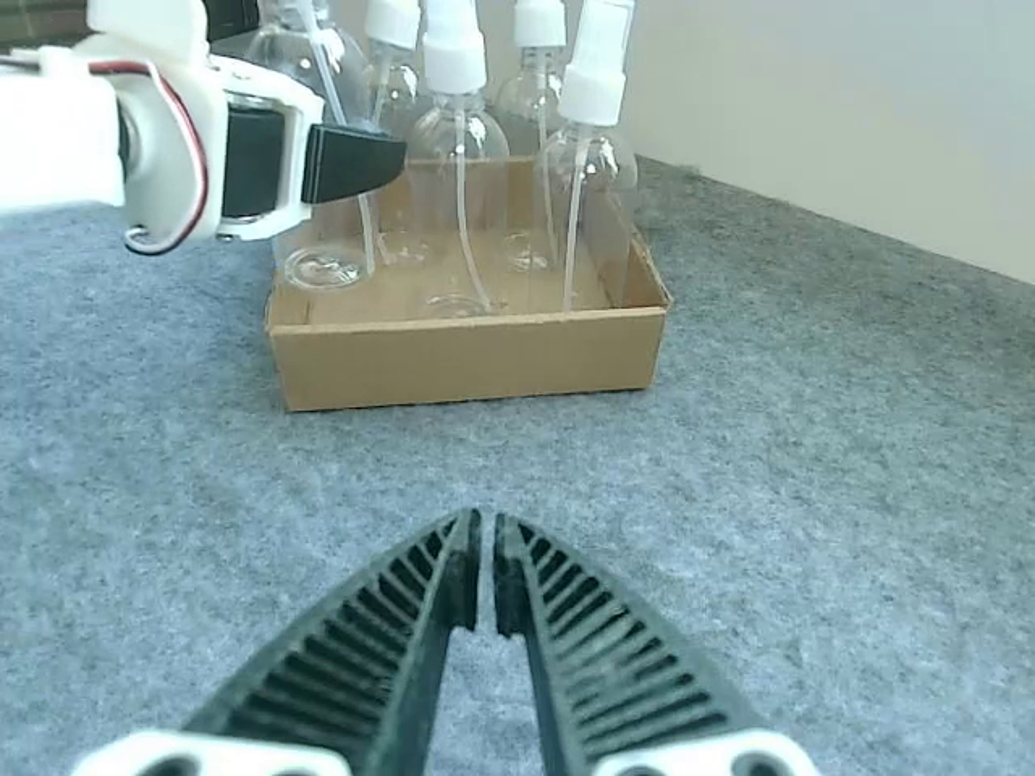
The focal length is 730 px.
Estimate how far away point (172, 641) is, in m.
0.216
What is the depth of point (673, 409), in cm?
30.4
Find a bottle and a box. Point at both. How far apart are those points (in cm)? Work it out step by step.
Bottle: at (584, 210), depth ≈ 28.5 cm
Box: at (346, 354), depth ≈ 27.3 cm
Offset in the image plane ≈ 10.6 cm
Depth offset = 28.5 − 27.3 = 1.2 cm
Total distance = √(offset in the image plane² + depth offset²) = √(10.6² + 1.2²) = 10.7 cm
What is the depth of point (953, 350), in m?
0.346
